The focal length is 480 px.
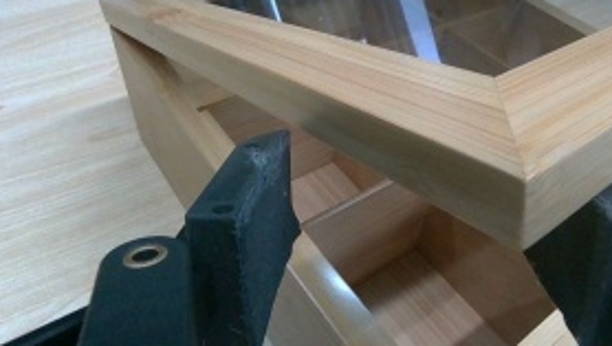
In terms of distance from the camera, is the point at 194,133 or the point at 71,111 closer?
the point at 194,133

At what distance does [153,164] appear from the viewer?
27.5 cm

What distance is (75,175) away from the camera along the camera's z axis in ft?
0.881

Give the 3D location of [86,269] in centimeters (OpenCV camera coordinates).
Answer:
(-9.8, 4.3, 23.0)

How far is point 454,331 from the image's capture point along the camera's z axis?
20.4cm

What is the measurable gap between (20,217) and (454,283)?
0.691 ft

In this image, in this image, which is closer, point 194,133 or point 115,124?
point 194,133

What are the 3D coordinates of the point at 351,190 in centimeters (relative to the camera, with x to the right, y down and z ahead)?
(2.5, 0.9, 25.7)

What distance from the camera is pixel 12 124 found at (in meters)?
0.295

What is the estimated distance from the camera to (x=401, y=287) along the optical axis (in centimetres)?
21.9

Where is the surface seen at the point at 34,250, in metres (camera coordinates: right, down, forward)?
(-0.124, 0.035, 0.237)

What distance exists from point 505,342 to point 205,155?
0.483 feet

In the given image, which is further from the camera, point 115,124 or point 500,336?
point 115,124

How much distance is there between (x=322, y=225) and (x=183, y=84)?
8.6 cm

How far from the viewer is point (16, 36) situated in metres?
0.357

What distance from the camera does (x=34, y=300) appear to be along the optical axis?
8.67 inches

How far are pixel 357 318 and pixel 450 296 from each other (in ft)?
0.326

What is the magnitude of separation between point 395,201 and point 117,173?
0.161 m

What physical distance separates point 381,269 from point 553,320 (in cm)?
9.6

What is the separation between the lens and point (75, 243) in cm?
24.0

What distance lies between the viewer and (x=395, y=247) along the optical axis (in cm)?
21.5

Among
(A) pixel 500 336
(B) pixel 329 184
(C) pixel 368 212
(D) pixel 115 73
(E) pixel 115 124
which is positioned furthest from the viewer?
(D) pixel 115 73

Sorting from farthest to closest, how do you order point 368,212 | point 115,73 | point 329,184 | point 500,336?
1. point 115,73
2. point 329,184
3. point 500,336
4. point 368,212
